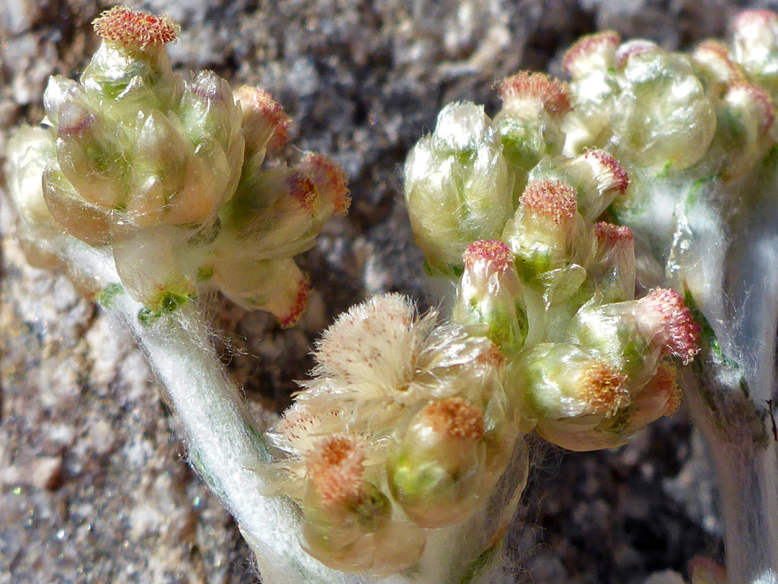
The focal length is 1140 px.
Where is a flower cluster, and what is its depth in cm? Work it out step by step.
Position in the image: (495, 346)
Edges: (336, 567), (604, 151)
Size in the image = √((604 - 336)² + (567 - 151)²) = 495 px
Actual size ≈ 1.1 cm
Distance from the camera = focal length · actual size / size in the image = 1140 · 1.1 / 495 = 2.5 cm
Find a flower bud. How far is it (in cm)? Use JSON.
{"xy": [457, 185], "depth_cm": 2.8}
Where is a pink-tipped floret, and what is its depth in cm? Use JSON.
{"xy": [135, 28], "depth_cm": 2.6}
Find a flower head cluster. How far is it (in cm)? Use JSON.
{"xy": [551, 254], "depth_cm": 2.6}
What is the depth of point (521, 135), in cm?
2.9
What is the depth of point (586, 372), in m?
0.025
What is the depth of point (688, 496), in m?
0.037
